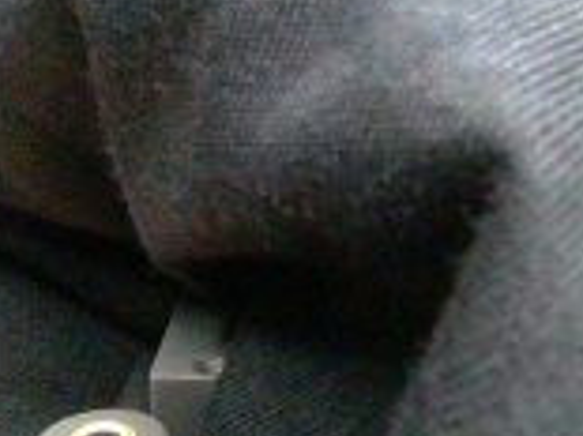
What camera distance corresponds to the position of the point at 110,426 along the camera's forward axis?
0.266ft

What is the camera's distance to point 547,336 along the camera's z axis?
54 mm

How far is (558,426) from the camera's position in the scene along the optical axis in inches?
2.05

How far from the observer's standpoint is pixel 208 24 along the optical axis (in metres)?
0.072

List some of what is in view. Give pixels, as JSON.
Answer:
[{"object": "dark fabric", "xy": [378, 178]}]

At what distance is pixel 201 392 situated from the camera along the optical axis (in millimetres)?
83

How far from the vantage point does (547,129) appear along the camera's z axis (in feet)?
0.191

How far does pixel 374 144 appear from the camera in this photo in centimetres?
6.3

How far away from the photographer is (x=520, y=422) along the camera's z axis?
0.052m
